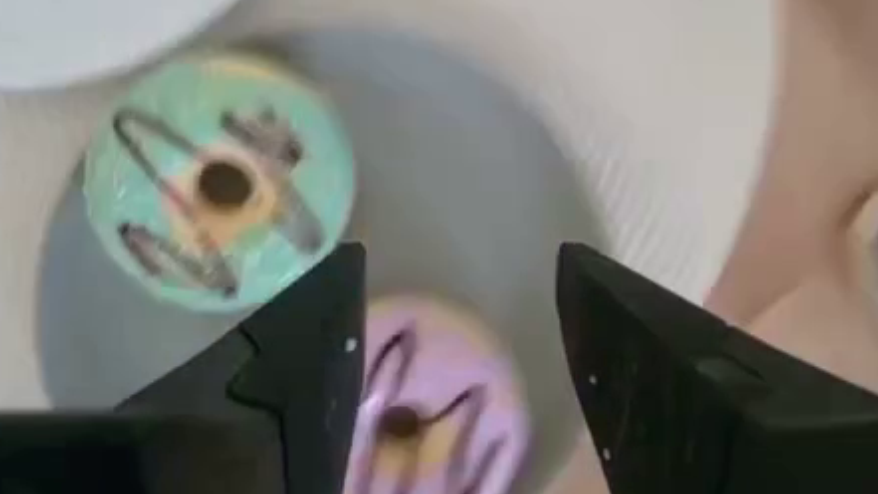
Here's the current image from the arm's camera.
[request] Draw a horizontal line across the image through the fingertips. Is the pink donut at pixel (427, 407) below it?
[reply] yes
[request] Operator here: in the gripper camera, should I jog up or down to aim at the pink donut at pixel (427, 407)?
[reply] down
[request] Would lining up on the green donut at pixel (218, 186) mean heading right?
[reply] no
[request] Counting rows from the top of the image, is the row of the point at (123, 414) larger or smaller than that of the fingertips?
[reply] larger
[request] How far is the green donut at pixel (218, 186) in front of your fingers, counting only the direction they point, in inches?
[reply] 3.5
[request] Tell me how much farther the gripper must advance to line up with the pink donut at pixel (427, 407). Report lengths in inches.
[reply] 2.9
